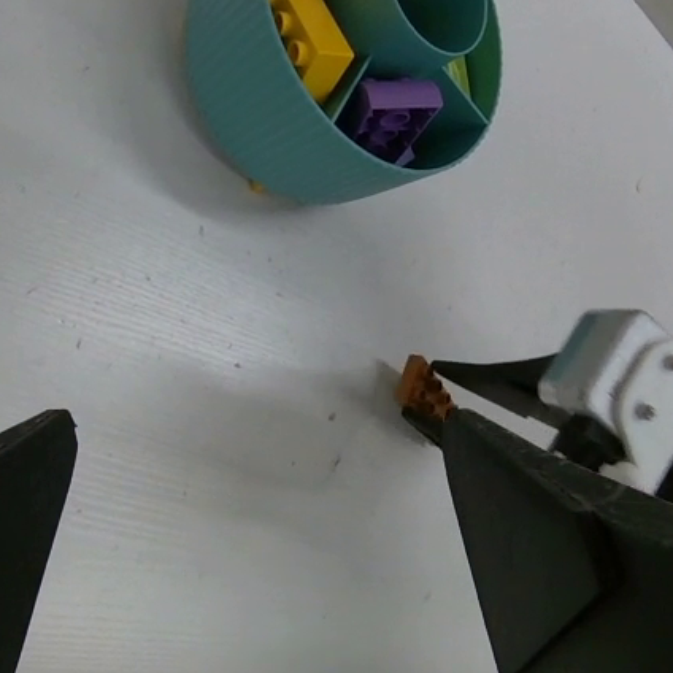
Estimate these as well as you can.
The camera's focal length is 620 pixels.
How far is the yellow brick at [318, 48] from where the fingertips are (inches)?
6.6 inches
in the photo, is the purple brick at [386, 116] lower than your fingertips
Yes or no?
no
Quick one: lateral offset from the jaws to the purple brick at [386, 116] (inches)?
2.1 inches to the right
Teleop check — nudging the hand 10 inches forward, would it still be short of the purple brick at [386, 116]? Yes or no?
no
